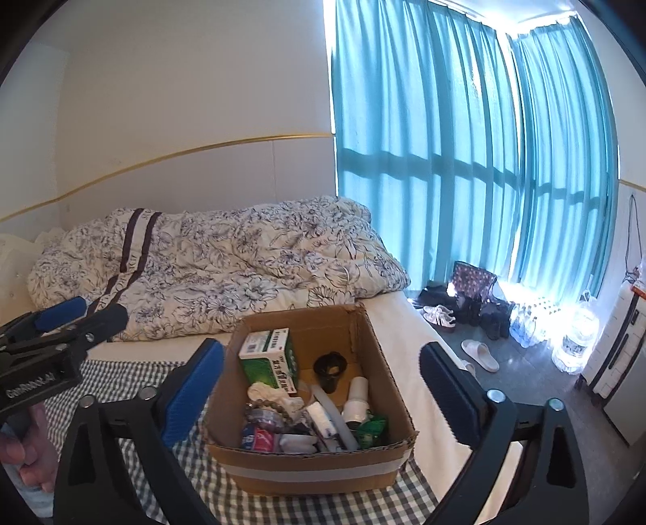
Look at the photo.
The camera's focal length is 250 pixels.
* **distance from camera to point 523,175:** 1.4 meters
* **point 449,200 camera distance:** 1.5 meters
* **point 196,373-to-point 250,150 depth gap:** 1.1 meters
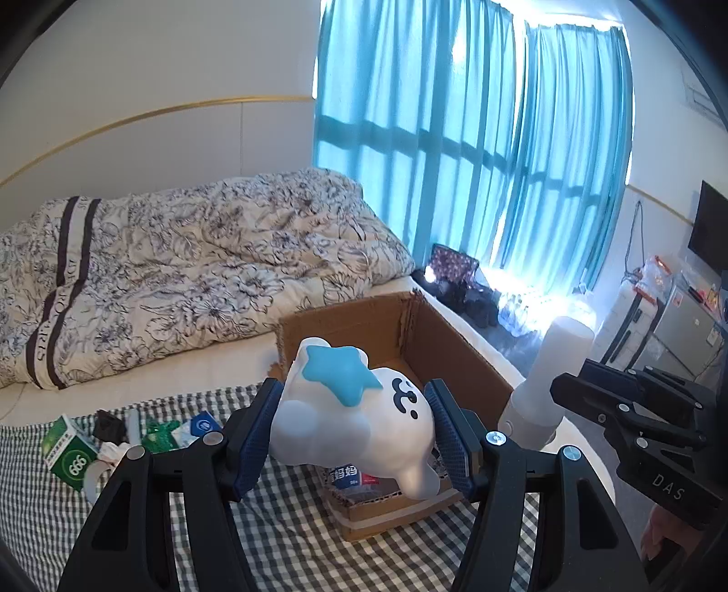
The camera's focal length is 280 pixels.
* **distance from camera to point 451,130:** 1.4 meters
* **point 475,178 camera distance:** 1.7 meters
* **point 523,409-to-point 172,191 depth gap:** 0.6 meters
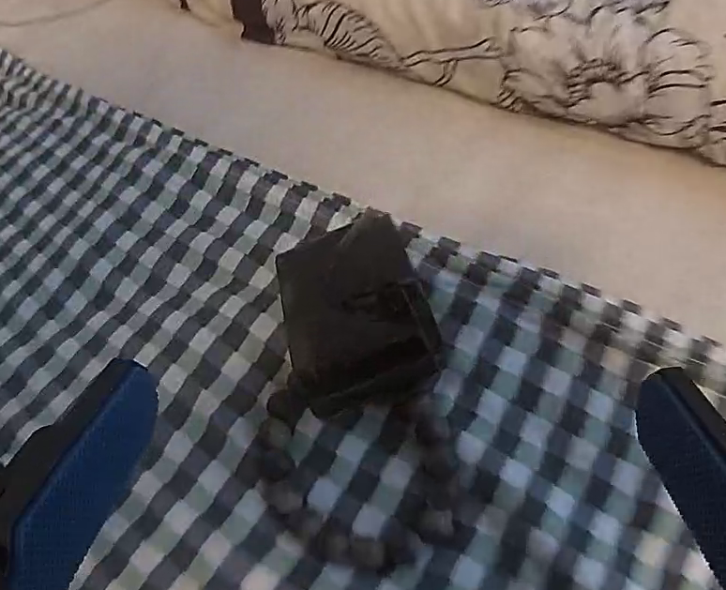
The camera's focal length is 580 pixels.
* **distance from camera to point 530,29:** 0.3 meters
* **point 468,530 camera distance:** 0.2 meters
